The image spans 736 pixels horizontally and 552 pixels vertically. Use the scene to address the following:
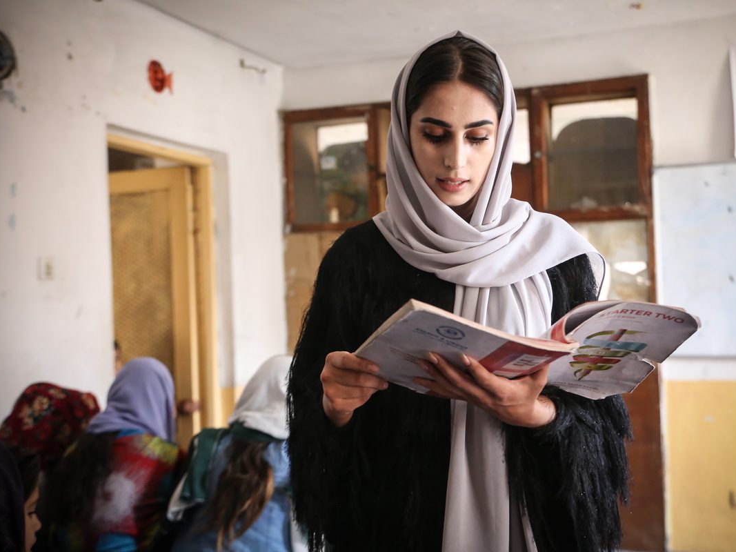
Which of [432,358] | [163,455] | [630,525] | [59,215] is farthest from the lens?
[630,525]

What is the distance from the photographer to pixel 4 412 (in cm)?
251

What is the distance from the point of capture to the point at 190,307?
3.82 metres

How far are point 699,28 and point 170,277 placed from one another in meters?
2.98

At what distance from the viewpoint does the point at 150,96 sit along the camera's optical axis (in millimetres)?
3252

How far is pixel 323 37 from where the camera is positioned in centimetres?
378

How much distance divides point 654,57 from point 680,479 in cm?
214

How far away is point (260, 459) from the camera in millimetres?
2141

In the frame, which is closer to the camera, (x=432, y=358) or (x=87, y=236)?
(x=432, y=358)

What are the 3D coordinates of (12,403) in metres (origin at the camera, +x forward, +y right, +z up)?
(2.53, -1.22, -0.44)

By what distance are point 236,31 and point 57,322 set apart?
177cm

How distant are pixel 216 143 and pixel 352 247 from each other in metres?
2.79

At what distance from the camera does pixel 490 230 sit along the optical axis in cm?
115

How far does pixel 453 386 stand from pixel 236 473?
1395 mm

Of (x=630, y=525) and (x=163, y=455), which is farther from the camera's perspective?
(x=630, y=525)

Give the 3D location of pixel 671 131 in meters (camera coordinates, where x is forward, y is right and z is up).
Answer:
(3.67, 1.55, 0.74)

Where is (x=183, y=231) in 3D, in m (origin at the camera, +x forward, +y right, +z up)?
(3.83, -0.96, 0.23)

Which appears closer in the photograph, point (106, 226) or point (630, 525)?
point (106, 226)

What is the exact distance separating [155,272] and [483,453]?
315 cm

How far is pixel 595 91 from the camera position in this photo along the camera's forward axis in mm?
3724

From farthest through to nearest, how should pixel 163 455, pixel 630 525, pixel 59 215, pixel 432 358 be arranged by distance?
1. pixel 630 525
2. pixel 59 215
3. pixel 163 455
4. pixel 432 358

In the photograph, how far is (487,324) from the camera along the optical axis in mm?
1113

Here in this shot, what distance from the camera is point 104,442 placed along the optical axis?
7.32 feet
